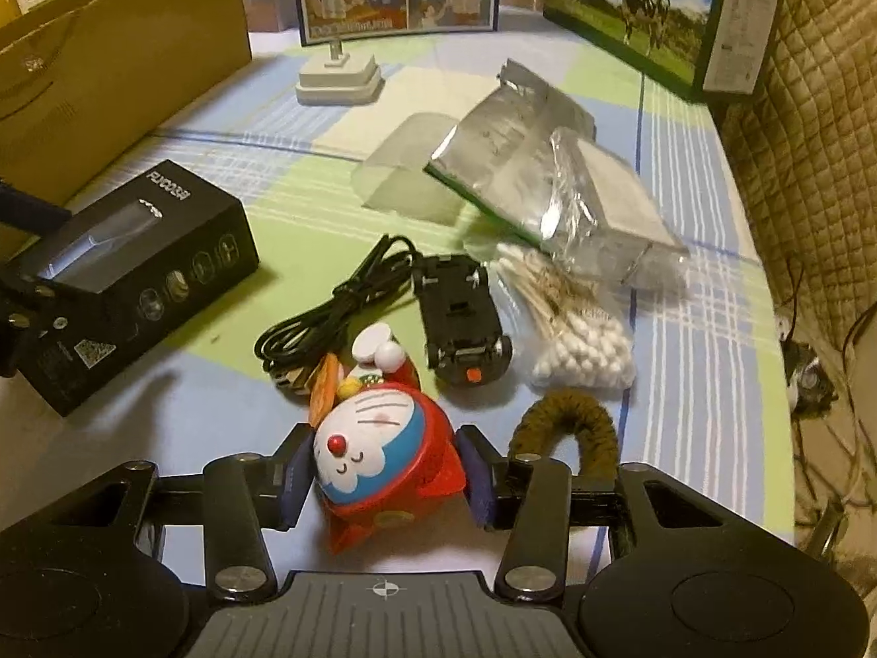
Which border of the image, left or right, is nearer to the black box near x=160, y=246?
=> Left
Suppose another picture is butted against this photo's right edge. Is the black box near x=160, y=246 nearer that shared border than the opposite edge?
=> No
